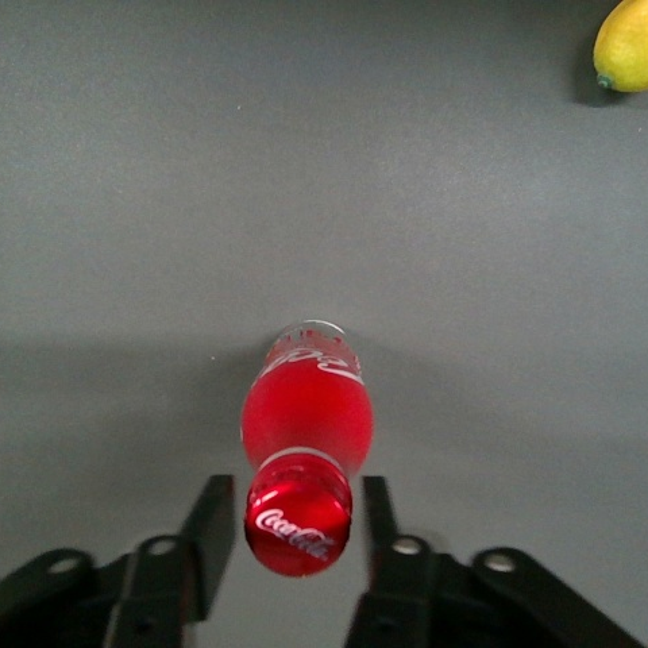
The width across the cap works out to 1.0 in.
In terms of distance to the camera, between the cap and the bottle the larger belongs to the bottle.
